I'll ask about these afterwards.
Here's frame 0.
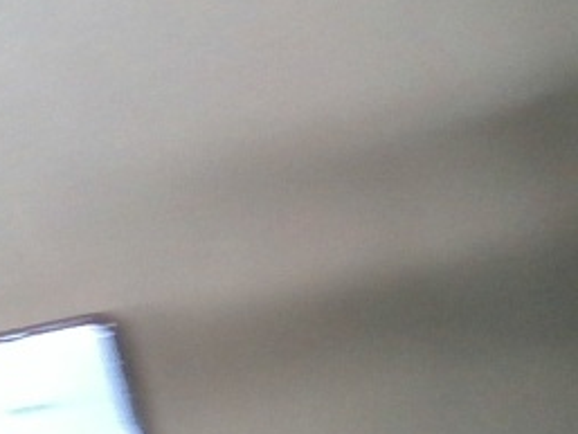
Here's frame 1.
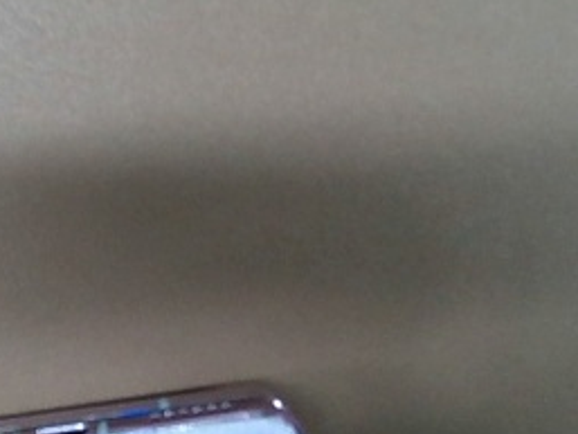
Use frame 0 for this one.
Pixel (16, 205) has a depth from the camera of 33.4 cm.
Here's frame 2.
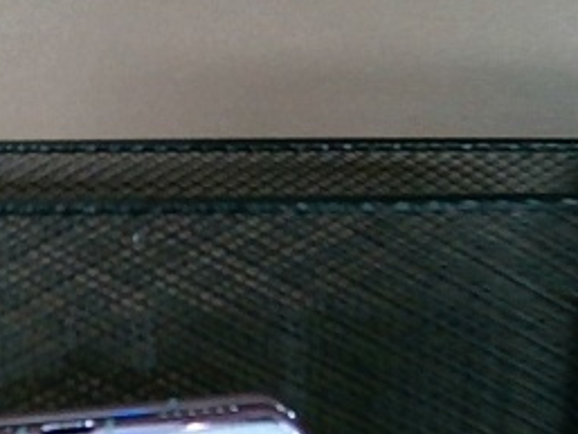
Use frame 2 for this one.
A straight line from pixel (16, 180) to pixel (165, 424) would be 10.4 cm long.
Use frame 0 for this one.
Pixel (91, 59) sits 32.8 cm from the camera.
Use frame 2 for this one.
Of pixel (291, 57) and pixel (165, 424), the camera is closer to pixel (165, 424).
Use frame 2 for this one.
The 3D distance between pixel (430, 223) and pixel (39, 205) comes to 9.9 cm.
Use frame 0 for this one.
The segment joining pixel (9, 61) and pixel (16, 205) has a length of 5.7 cm.
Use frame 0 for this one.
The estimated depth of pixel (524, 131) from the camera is 35.4 cm.
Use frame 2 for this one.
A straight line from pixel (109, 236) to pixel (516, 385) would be 11.5 cm long.
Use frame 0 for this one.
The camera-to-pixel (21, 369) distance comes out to 34.5 cm.
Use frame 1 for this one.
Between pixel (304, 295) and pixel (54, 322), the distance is 4.2 cm.
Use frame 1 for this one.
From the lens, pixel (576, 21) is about 15.5 cm away.
